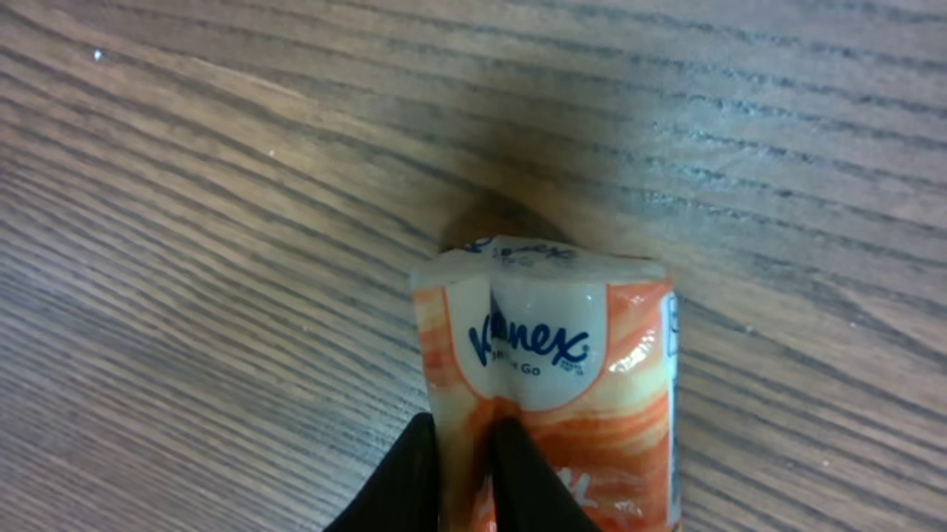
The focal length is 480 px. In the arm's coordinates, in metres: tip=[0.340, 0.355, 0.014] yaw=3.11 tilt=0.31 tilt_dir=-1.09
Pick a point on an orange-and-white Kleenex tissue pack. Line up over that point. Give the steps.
Orange-and-white Kleenex tissue pack: at (548, 316)
Going straight down, the gripper lands at: (468, 439)
Error right in the image: about 0.014 m
Error up in the image: about 0.025 m
Image right, in the arm's axes = (cos(yaw), sin(yaw)) = (cos(3.11), sin(3.11)) = (-1.000, 0.032)
Image up, in the arm's axes = (-sin(yaw), cos(yaw)) = (-0.032, -1.000)
Move = error right * image right + error up * image up = 0.014 * (-1.000, 0.032) + 0.025 * (-0.032, -1.000) = (-0.015, -0.025) m
Goal = tip + move = (0.340, 0.355) + (-0.015, -0.025) = (0.325, 0.330) m
Distance to move = sqrt((-0.015)^2 + (-0.025)^2) = 0.029 m
Lined up before the move (within 0.02 m)? 0.029 >= 0.02, so no
